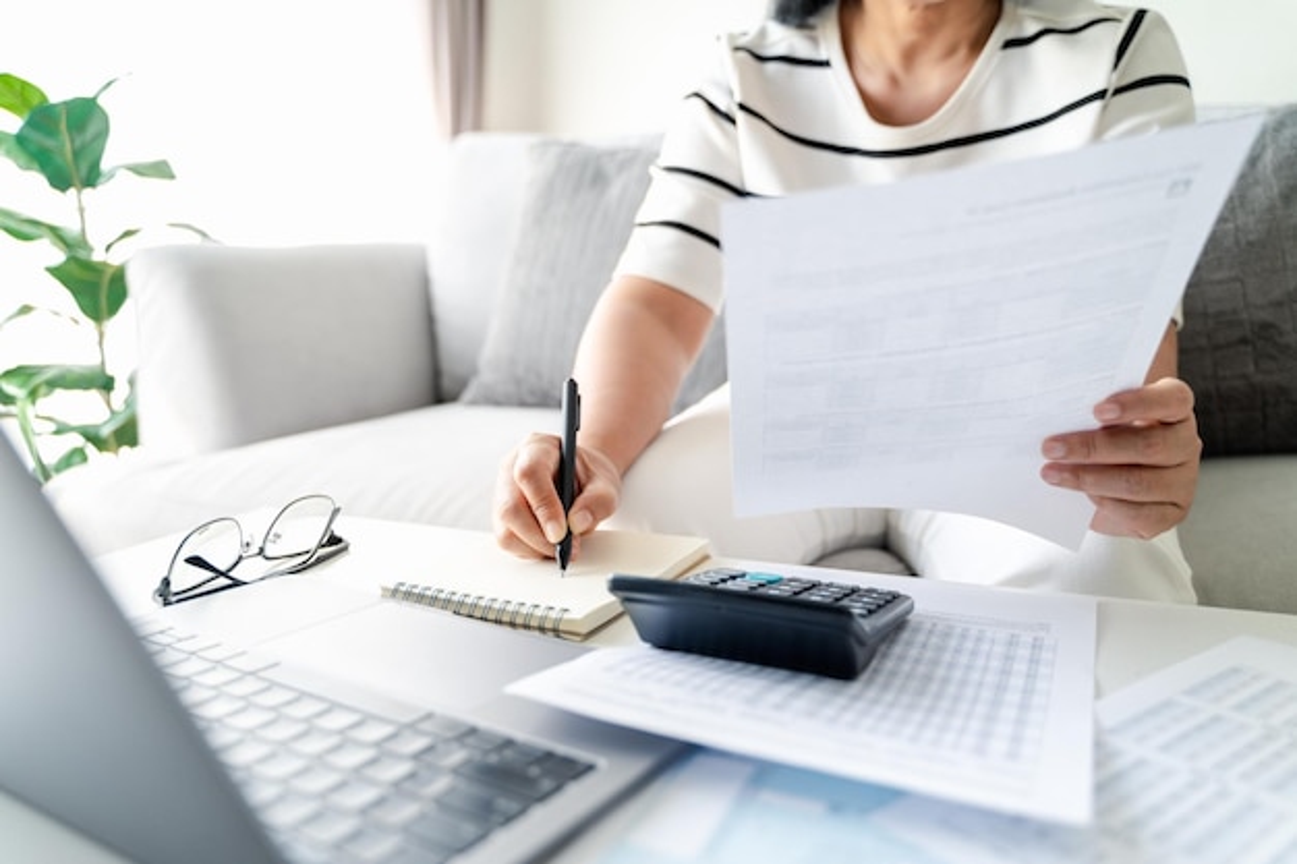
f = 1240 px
<question>Hey, which is nearer the camera, the spiral notebook or the gray sofa cushion near x=568, y=274? Format: JSON</question>
<answer>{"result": "spiral notebook"}</answer>
<question>Looking at this photo, is the white trousers or the white paper document near x=902, y=709 farther from where the picture was taken? Format: JSON</question>
<answer>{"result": "white trousers"}</answer>
<question>Along the camera's optical axis, how much farther is the spot at x=235, y=94 than the black calculator near x=765, y=618, in m? Format: JSON</question>
<answer>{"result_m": 1.536}</answer>
<question>Distance of the spot at x=792, y=311 from the lens, in m? Format: JSON</question>
<answer>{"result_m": 0.615}</answer>
<question>Assess if the spot at x=912, y=27 is at a larger distance from the camera than the spot at x=473, y=274. Format: JSON</question>
<answer>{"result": false}</answer>
<question>Tell me how far it is between the spiral notebook near x=543, y=585 and the white trousers near x=914, y=537. I need it in m. Format: JSON</question>
<answer>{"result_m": 0.380}</answer>
